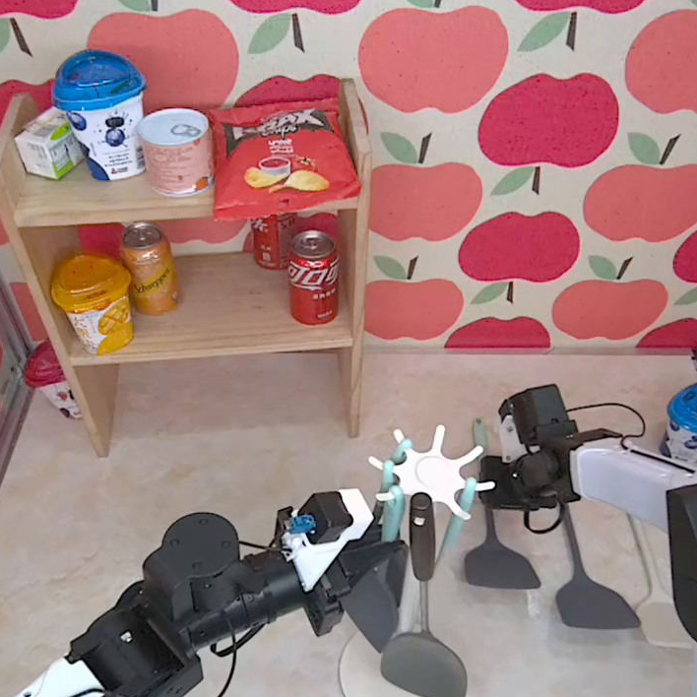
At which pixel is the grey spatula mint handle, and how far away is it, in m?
(583, 603), 0.925 m
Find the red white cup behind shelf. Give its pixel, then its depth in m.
(43, 371), 1.070 m
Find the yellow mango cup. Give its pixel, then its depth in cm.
(100, 316), 88.4 cm
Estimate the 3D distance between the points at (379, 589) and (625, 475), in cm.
27.0
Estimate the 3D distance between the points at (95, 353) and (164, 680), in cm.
51.5
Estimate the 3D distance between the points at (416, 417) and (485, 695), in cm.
43.4
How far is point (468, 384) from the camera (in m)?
1.20
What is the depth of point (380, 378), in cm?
121.0
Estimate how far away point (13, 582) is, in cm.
96.6
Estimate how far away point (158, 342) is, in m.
0.96
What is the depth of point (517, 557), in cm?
97.7
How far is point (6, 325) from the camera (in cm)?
120.0
